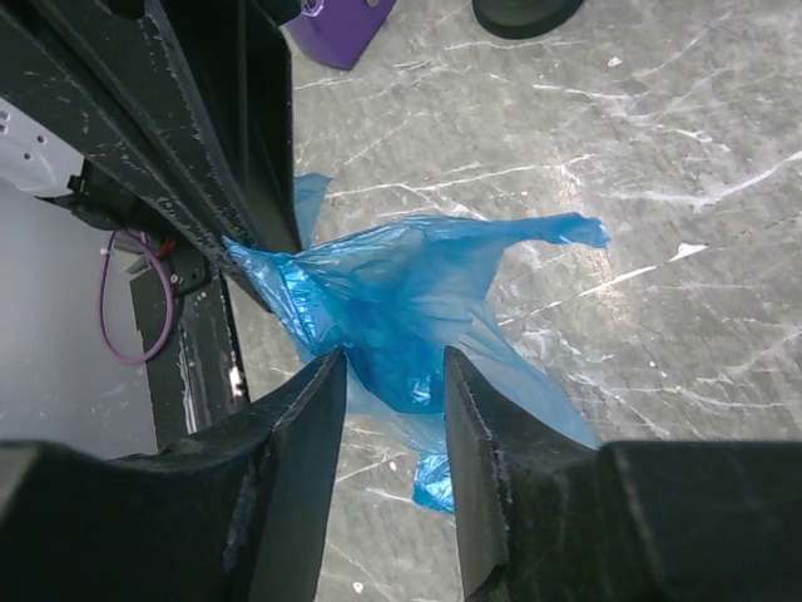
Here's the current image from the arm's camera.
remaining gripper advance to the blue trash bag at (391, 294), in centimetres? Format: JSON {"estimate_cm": 1.4}
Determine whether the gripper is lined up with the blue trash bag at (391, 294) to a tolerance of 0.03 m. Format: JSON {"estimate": true}
